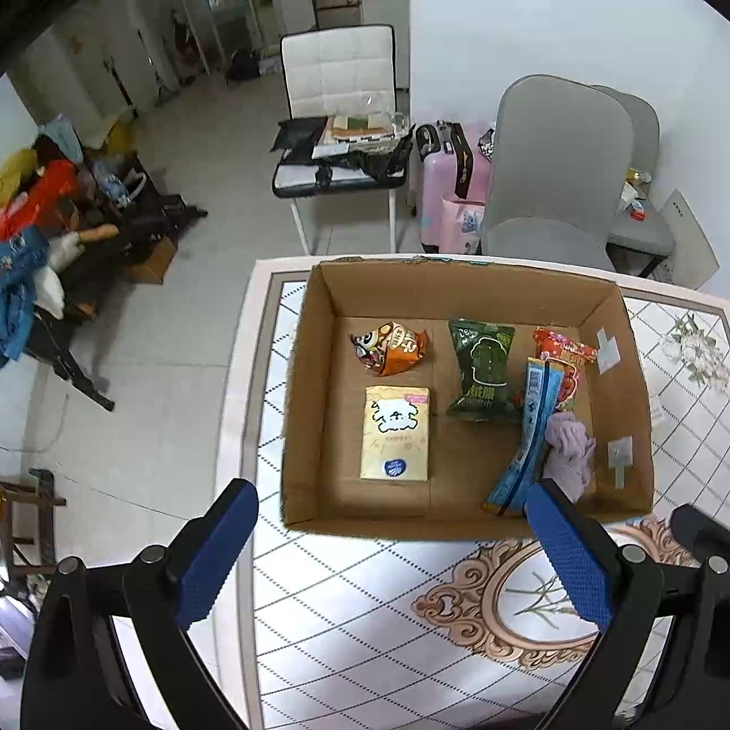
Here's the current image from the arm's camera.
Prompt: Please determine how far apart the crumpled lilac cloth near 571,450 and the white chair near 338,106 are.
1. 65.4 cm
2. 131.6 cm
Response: 2

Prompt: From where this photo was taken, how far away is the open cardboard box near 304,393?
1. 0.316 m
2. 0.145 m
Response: 1

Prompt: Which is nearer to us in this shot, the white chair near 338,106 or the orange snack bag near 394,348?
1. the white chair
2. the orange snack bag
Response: 2

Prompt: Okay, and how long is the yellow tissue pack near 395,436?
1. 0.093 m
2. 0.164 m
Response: 1

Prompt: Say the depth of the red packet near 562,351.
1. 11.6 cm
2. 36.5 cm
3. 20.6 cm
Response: 2

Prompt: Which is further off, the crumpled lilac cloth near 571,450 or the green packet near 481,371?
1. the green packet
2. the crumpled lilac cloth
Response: 1

